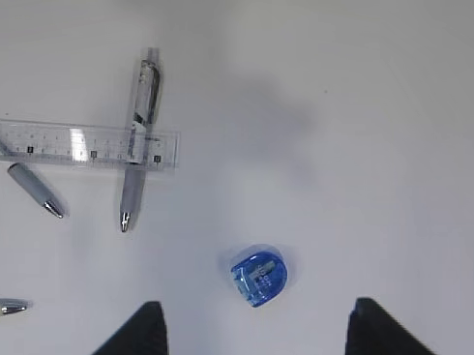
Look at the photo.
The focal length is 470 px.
The Euclidean distance from the gripper fingertips to the blue pencil sharpener at (x=259, y=276) is 24 cm.
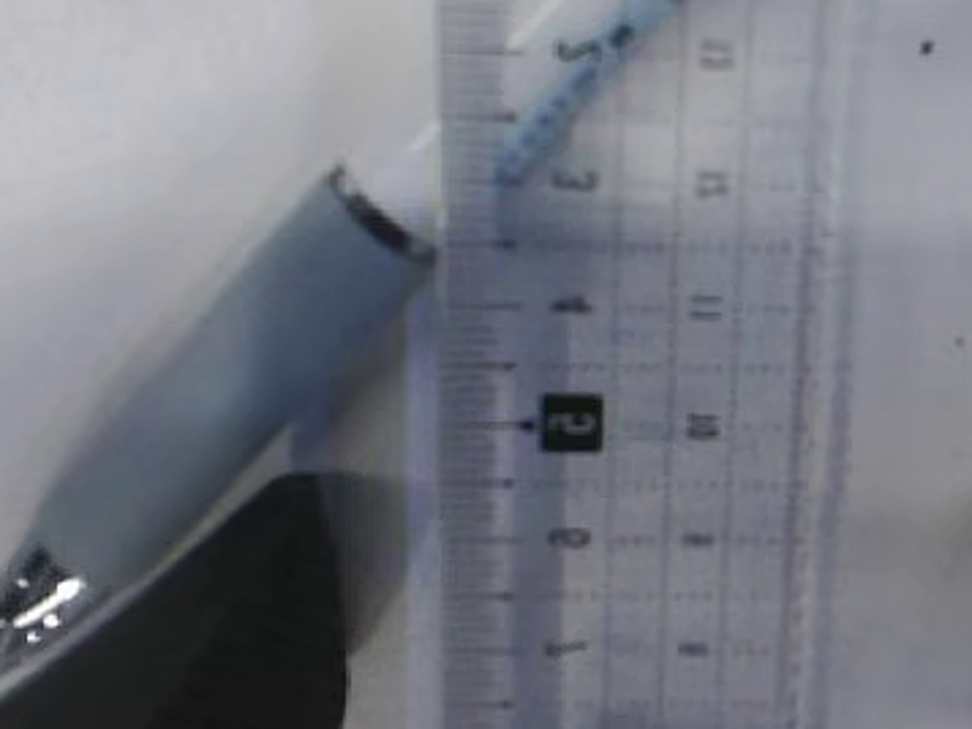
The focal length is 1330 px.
The Euclidean distance from the gripper fingertips to the ruler at (x=643, y=300) is 2 cm.
